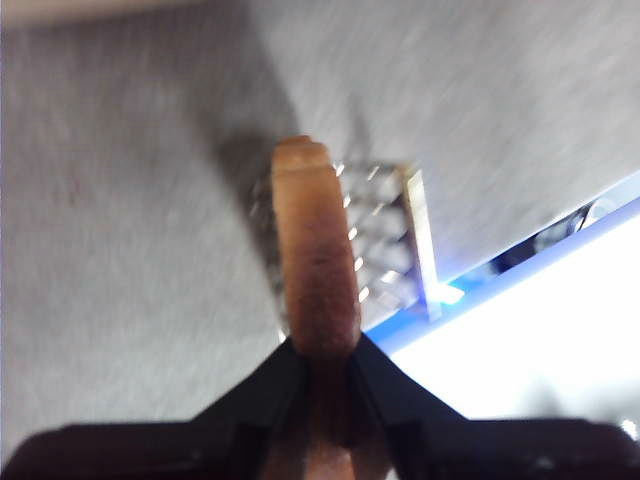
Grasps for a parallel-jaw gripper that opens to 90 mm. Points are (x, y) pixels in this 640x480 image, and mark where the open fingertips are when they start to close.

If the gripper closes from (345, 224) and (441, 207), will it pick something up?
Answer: Yes

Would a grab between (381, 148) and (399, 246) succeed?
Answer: No

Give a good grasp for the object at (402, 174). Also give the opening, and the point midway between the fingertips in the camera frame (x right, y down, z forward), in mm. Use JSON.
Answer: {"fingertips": [[352, 257], [441, 228]], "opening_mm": 54, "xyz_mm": [38, 1, 248]}

